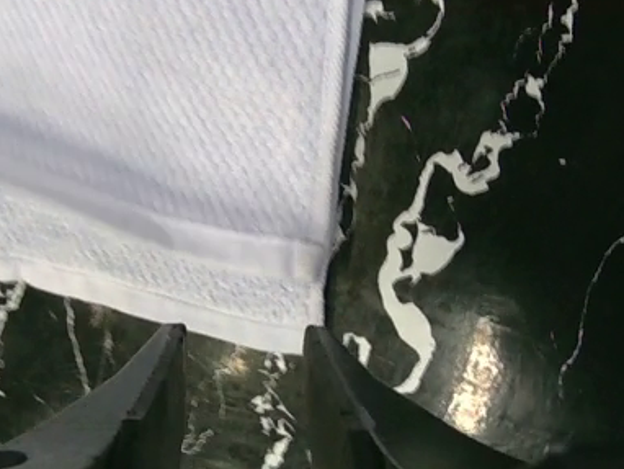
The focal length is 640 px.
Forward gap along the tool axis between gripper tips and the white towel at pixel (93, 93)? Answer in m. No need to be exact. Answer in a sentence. Measured along the approach axis, the fingertips are short of the white towel at pixel (93, 93) by 0.14 metres.
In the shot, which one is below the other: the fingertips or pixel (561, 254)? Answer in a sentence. In the shot, the fingertips are below pixel (561, 254).
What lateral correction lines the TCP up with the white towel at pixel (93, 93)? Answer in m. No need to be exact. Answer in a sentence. For the fingers to line up with the white towel at pixel (93, 93), the hand should shift 0.06 metres left.
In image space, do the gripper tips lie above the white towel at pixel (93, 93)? No.
